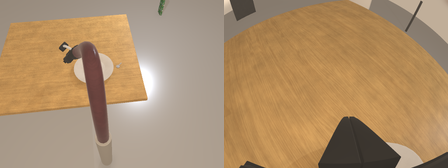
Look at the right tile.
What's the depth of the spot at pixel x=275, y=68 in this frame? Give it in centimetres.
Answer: Around 24.3 cm
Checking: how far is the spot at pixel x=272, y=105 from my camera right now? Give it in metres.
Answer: Around 0.198 m
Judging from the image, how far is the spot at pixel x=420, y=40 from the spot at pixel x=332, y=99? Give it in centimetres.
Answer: Around 249.7 cm
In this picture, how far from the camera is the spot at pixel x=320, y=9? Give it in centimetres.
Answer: Around 43.4 cm
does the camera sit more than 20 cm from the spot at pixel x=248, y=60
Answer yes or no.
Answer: Yes
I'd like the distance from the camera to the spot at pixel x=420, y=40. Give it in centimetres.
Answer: Around 174.2 cm
